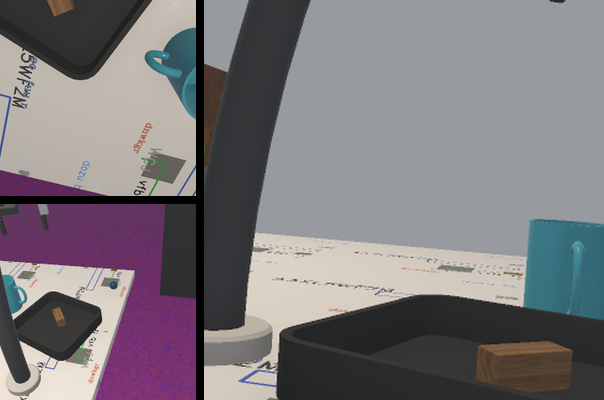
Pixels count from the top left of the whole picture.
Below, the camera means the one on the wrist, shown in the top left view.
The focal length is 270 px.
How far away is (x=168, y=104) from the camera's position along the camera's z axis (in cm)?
43.6

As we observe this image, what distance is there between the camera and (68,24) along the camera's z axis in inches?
14.82

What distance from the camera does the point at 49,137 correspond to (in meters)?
0.466

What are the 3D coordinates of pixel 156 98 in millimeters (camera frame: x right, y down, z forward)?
(92, 1, 432)

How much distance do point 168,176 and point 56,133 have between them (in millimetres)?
219

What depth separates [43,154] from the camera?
0.482m

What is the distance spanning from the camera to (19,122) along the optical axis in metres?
0.452

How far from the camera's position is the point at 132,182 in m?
0.511

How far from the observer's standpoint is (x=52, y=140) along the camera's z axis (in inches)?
18.45

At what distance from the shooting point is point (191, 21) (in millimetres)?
378

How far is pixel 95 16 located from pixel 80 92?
0.118 m

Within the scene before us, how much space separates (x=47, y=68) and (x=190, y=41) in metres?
0.204

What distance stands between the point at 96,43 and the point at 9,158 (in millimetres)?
261

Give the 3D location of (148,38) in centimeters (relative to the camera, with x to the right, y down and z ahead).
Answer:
(7.2, -8.4, 38.9)

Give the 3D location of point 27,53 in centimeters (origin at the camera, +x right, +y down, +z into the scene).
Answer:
(-10.3, -6.5, 39.9)

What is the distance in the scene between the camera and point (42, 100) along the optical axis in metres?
0.434
